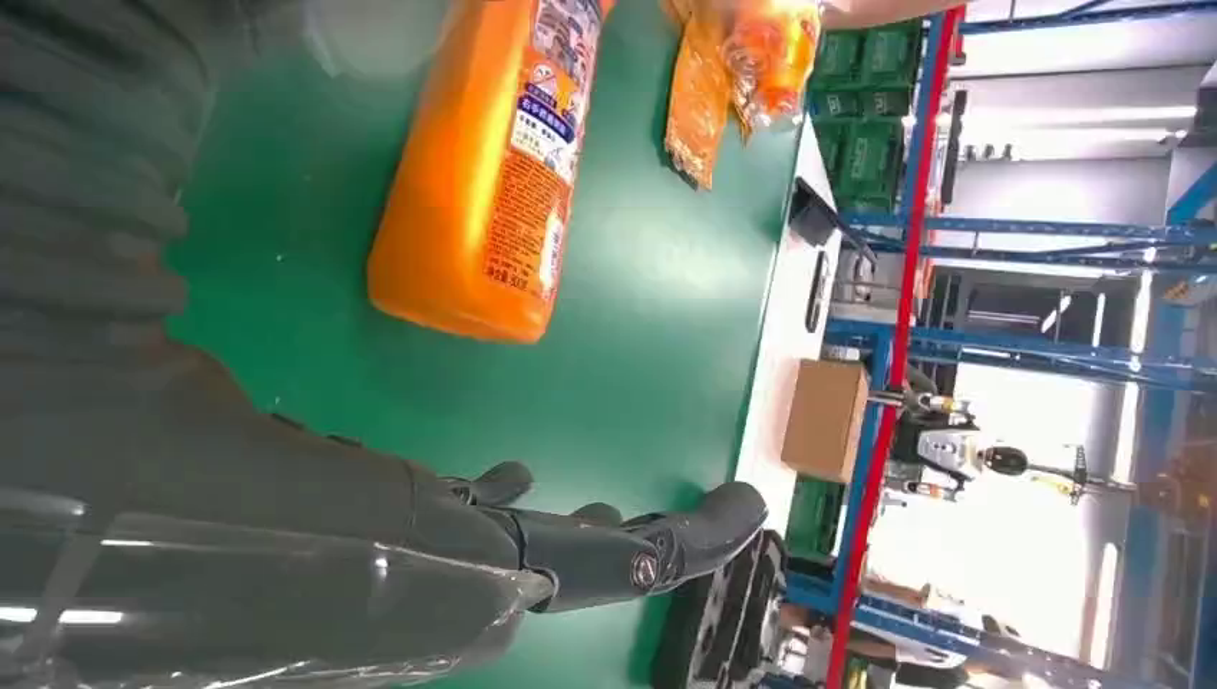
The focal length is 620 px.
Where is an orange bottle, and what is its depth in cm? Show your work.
Location: (471, 237)
Edge pixels: (407, 142), (575, 175)
Span in pixels = √((575 − 407)² + (175 − 142)²) = 171 px
Real span ≈ 7.8 cm
Depth = focal length × real span ÷ span in pixels = 620 × 7.8 ÷ 171 = 28.3 cm
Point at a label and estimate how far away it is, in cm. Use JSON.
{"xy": [530, 216], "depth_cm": 27.7}
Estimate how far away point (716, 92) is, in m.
0.614
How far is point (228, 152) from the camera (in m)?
0.224
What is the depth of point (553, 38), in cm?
28.1
